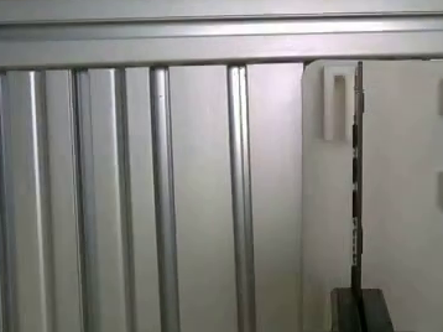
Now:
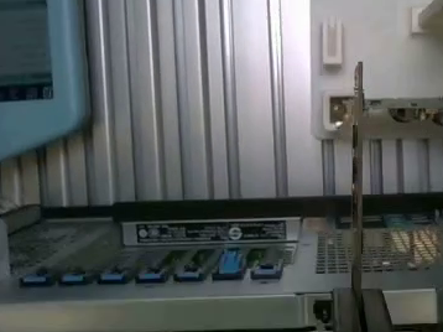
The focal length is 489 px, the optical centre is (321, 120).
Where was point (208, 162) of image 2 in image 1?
out of view
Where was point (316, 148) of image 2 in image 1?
out of view
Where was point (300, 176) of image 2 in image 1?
out of view
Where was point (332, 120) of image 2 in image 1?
out of view
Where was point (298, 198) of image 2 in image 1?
out of view
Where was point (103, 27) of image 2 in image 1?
out of view
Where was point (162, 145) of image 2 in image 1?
out of view
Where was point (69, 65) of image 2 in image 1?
out of view
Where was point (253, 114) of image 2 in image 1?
out of view
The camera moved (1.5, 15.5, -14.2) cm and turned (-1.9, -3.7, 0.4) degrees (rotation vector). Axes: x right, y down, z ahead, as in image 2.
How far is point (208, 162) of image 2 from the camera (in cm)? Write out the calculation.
Same point in image 1: out of view, so can't triangulate
Depth ≈ 40.3 cm
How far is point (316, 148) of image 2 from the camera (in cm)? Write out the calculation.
Same point in image 1: out of view, so can't triangulate
Depth ≈ 40.3 cm
